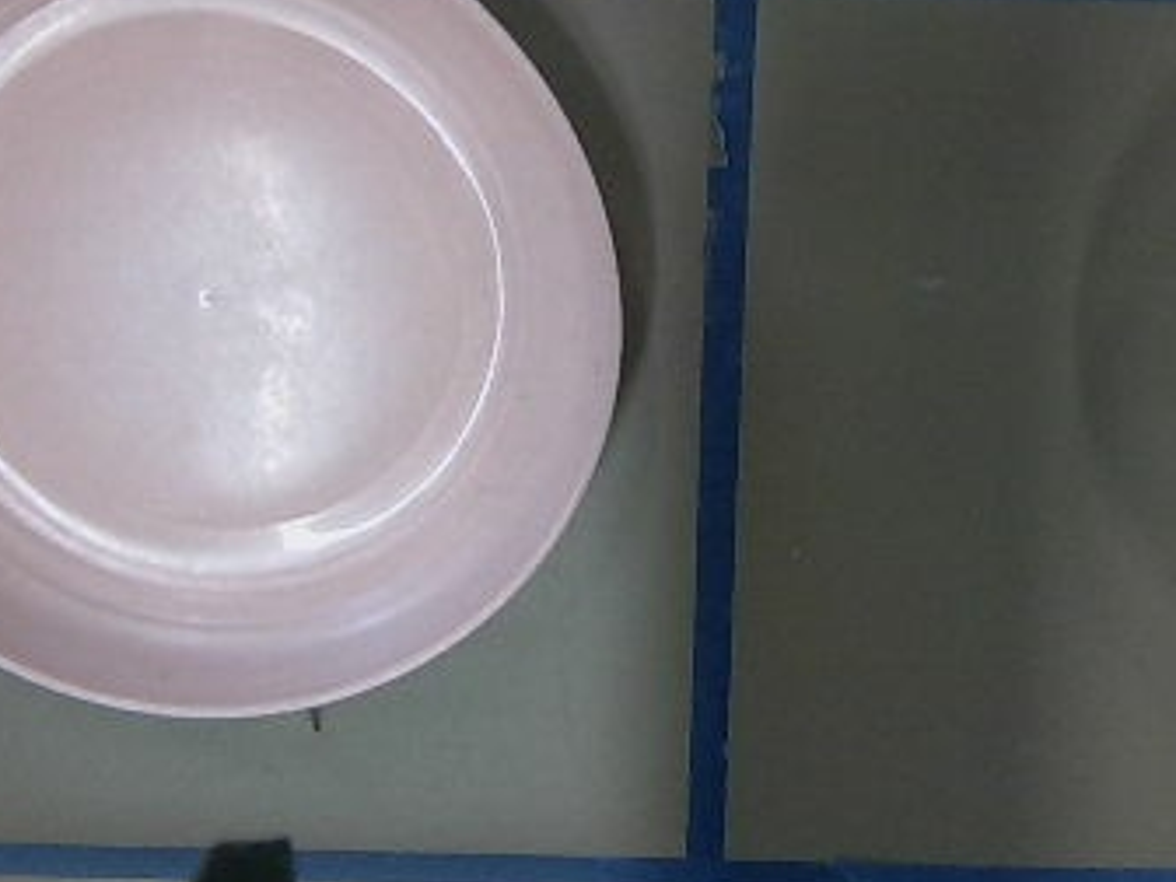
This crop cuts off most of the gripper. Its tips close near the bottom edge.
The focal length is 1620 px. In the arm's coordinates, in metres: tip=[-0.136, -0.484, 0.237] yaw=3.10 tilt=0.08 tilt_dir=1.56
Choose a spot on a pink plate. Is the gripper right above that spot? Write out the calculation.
Pink plate: at (183, 267)
Going straight down, the gripper lands at: (710, 327)
Offset right in the picture ≈ -0.130 m
Offset up in the picture ≈ 0.019 m
Picture right, in the arm's axes = (cos(yaw), sin(yaw)) = (cos(3.10), sin(3.10)) = (-0.999, 0.042)
Picture up, in the arm's axes = (-sin(yaw), cos(yaw)) = (-0.042, -0.999)
Move = offset right × picture right + offset up × picture up = -0.130 × (-0.999, 0.042) + 0.019 × (-0.042, -0.999) = (0.129, -0.024) m
Goal = tip + move = (-0.136, -0.484) + (0.129, -0.024) = (-0.007, -0.508) m
Length of the move = √(0.129² + (-0.024)²) = 0.131 m
Lined up (within 0.02 m)? 0.131 ≥ 0.02, so no
